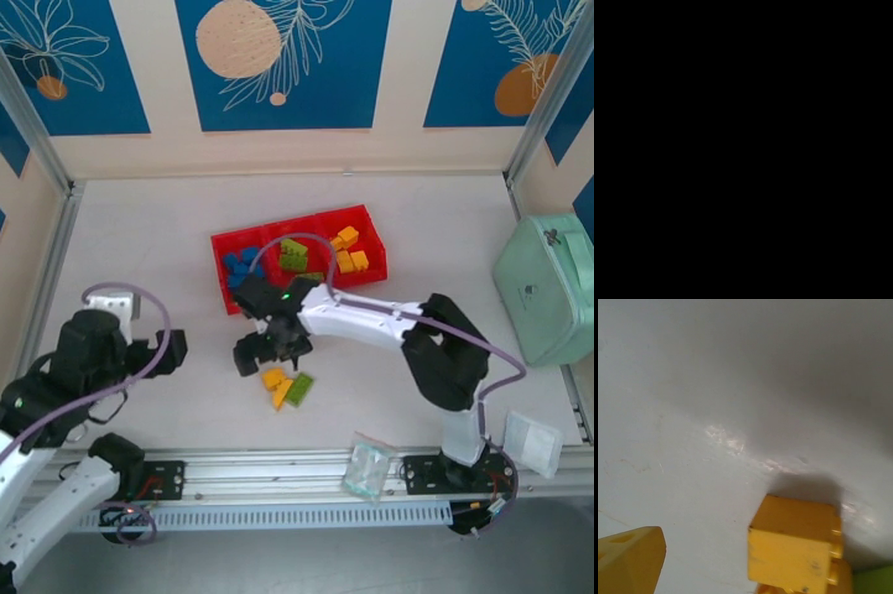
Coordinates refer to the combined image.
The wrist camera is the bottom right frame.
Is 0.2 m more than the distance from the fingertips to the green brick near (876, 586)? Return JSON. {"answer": true}
